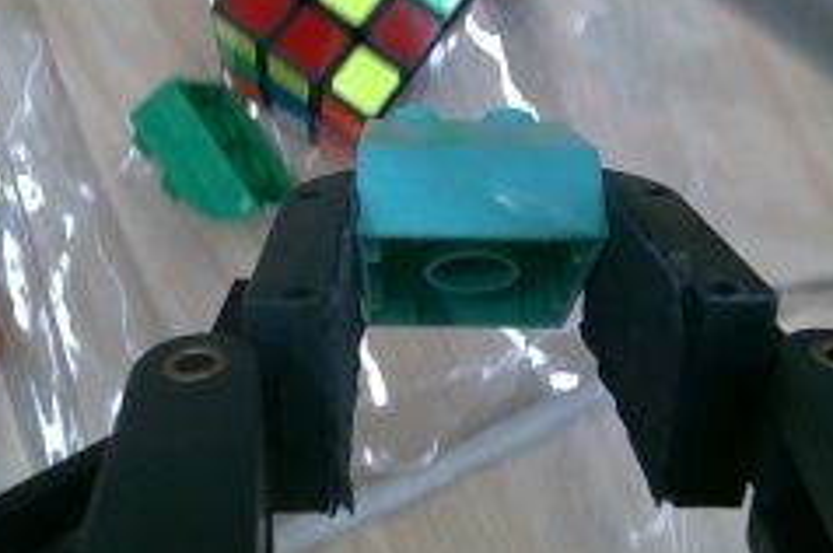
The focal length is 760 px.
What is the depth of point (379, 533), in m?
0.235
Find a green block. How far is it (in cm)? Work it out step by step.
Location: (197, 134)
Opposite edges: (163, 85), (246, 210)
Span in the image = √((246 − 163)² + (210 − 85)²) = 150 px
True span ≈ 4.4 cm
Distance = focal length × true span ÷ span in the image = 760 × 4.4 ÷ 150 = 22.3 cm
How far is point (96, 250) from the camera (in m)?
0.242
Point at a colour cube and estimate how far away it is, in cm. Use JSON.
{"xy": [337, 12], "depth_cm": 20.9}
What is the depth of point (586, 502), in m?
0.246
